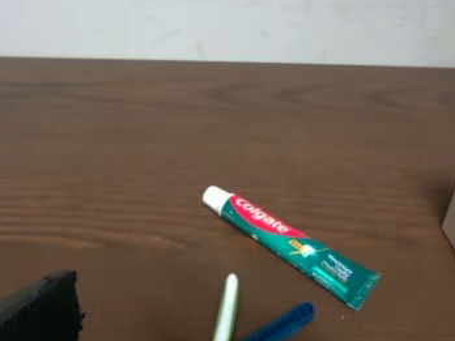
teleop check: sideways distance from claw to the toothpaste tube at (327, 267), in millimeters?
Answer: Right 37 millimeters
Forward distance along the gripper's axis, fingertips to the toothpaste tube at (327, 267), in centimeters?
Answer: 15.1 centimeters
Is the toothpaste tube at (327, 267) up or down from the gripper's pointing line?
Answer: Down
